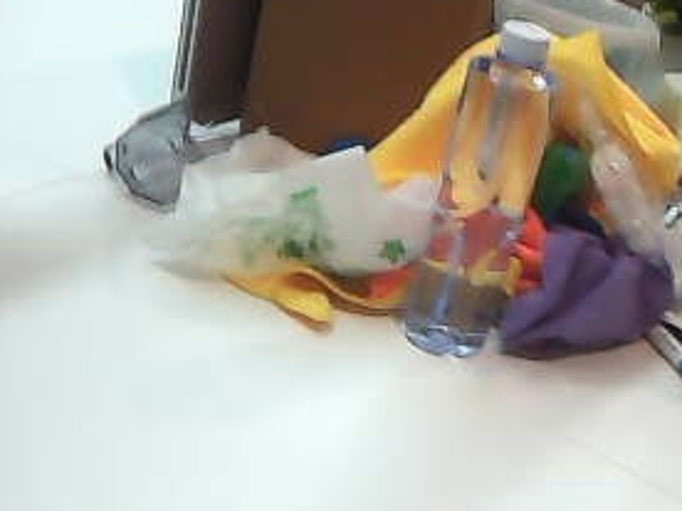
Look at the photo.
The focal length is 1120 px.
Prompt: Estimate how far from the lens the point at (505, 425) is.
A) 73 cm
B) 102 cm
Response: A

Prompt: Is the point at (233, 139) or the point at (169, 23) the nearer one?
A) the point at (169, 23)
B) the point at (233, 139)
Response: B

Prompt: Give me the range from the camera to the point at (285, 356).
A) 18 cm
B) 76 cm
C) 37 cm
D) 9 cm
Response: B

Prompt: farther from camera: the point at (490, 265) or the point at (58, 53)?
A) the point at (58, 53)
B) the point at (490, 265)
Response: A

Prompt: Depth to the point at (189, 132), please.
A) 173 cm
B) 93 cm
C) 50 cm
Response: B

